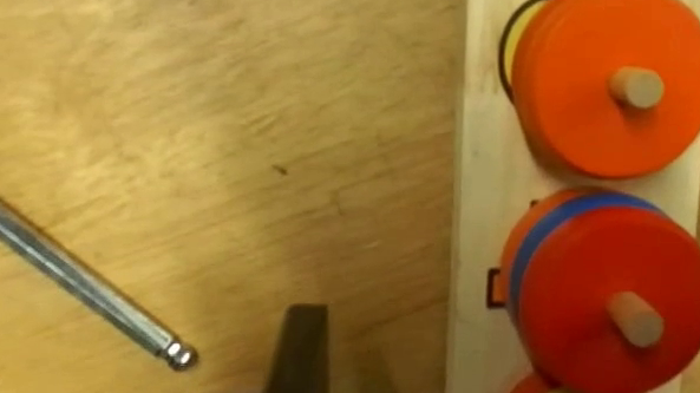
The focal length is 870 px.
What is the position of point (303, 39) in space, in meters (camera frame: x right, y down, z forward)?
(-0.010, -0.036, 0.199)

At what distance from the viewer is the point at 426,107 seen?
201 millimetres

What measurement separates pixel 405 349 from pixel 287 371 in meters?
0.081

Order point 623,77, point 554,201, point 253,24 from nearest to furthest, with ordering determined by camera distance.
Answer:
point 623,77, point 554,201, point 253,24

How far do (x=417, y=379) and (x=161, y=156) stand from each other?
3.16 inches

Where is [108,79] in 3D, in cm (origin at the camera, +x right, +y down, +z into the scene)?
(-5.4, -2.6, 20.0)

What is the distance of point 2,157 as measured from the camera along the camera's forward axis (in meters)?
0.201

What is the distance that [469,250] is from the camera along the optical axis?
184 mm

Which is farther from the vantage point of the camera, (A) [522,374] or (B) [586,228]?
(A) [522,374]

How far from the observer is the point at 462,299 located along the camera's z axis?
18.7 centimetres

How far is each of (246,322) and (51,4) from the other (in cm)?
8.4

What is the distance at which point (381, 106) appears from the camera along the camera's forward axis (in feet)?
0.659

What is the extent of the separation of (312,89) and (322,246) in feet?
0.120

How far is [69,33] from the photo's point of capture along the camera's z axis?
19.8cm

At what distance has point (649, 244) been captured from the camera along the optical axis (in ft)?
0.512

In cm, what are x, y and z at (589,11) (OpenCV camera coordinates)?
(4.4, -3.4, 15.7)

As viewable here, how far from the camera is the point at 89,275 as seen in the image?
0.661 ft

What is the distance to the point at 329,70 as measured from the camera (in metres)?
0.200

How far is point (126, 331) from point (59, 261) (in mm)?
22

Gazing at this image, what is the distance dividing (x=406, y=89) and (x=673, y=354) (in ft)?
0.274

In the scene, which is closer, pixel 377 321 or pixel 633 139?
pixel 633 139

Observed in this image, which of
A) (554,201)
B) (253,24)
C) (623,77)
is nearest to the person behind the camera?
(623,77)
